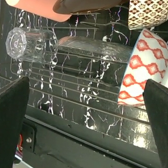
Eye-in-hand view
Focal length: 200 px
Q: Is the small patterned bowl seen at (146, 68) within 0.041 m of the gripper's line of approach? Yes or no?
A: no
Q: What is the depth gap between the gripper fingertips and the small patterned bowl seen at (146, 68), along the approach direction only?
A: 0.062 m
